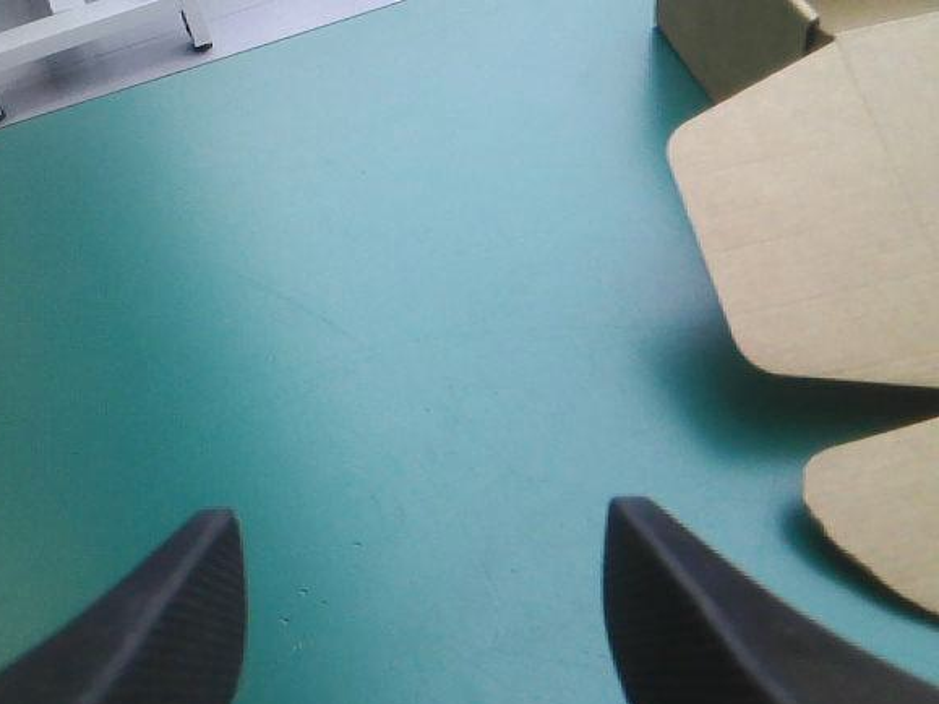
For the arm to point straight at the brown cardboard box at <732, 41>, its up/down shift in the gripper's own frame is 7.3 centimetres up.
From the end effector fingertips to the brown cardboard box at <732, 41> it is 43.7 centimetres.
